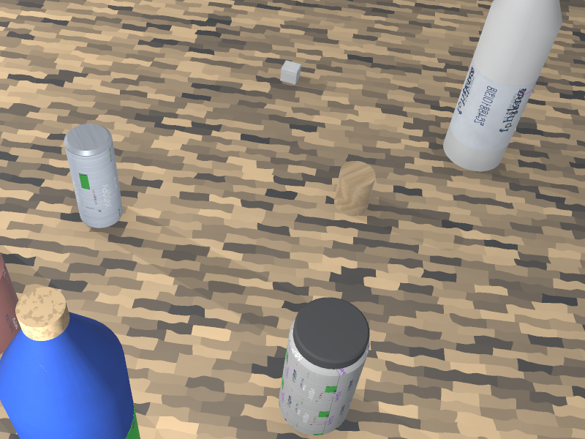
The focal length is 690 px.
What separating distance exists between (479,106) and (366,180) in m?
0.186

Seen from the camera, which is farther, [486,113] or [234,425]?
[486,113]

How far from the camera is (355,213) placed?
91.7 centimetres

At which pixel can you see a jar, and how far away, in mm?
[322,365], 609 mm

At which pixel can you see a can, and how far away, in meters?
(94, 174), 0.793 meters

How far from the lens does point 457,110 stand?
37.99 inches

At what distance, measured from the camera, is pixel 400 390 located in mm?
761

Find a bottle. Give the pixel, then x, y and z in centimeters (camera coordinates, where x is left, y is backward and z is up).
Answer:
(65, 374), at (14.8, -45.1, -10.1)

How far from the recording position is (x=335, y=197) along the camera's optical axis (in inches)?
36.40

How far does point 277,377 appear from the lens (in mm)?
758

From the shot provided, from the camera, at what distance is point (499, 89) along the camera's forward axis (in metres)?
0.888

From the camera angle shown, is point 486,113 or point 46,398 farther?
point 486,113

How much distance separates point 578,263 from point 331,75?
0.472 metres

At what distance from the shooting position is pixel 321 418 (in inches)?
26.86

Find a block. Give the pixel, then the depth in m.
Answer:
[290, 72], 1.075 m

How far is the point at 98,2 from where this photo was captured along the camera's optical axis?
1187 millimetres

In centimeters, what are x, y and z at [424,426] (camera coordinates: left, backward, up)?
(-14.0, -73.5, -22.0)

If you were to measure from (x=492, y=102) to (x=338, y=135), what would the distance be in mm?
228

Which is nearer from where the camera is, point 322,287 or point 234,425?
point 234,425

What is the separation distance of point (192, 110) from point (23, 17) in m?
0.359

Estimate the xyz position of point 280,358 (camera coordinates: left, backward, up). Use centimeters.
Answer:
(1.3, -77.3, -15.5)
